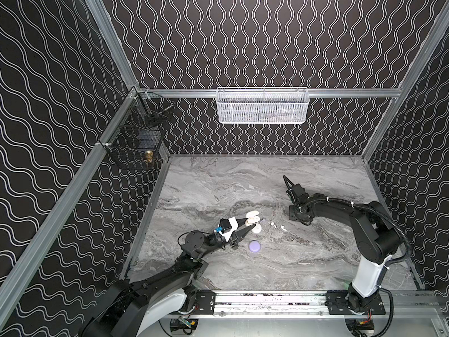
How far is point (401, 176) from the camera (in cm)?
95.7
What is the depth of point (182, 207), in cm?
101.8
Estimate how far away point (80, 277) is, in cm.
65.3
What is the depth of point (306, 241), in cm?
91.1
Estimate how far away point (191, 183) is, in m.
1.107
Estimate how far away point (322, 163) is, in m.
1.200
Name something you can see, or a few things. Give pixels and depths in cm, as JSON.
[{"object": "aluminium base rail", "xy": [273, 301], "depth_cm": 77.2}, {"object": "purple round disc", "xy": [254, 246], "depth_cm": 88.5}, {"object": "brass fitting in basket", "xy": [148, 154], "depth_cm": 82.6}]
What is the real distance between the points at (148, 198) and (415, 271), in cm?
128.5
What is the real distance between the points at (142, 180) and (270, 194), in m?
0.632
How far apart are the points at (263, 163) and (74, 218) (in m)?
0.843
